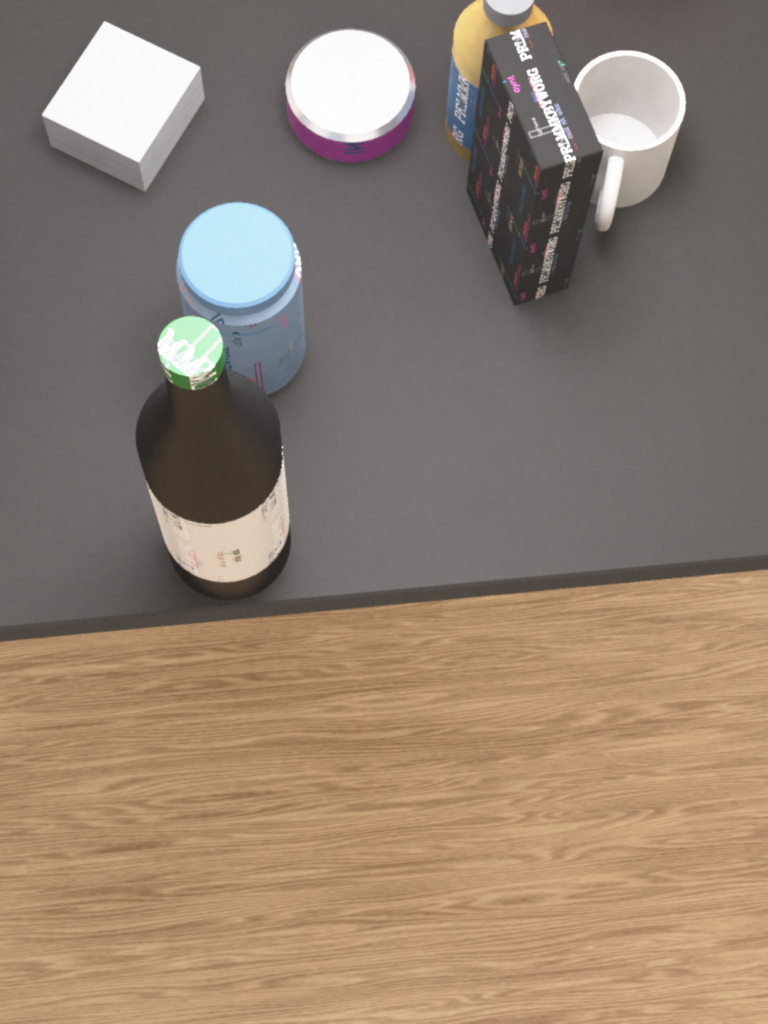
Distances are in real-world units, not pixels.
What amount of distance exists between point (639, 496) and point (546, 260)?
0.158 meters

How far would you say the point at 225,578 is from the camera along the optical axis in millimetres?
1097

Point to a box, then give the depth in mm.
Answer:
[531, 162], 1051 mm

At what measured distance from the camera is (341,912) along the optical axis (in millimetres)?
1916

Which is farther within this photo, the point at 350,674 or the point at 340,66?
the point at 350,674

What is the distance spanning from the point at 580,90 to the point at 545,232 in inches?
5.13

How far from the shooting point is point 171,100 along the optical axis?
47.45 inches

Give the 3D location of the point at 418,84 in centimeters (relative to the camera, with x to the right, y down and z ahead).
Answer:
(2.3, -28.8, 125.9)

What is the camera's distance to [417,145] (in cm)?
124.4

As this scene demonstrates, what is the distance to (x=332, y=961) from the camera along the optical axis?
6.236 feet

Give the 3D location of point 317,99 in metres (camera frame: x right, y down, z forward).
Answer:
(-0.043, -0.268, 1.214)

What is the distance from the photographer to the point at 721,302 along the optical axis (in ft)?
3.975

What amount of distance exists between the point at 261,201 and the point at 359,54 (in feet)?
0.379

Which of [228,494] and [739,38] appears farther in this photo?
[739,38]

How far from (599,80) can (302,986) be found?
41.28 inches

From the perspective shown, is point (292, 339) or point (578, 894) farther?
point (578, 894)

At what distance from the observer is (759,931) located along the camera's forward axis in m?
1.918

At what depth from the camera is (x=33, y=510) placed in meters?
1.158
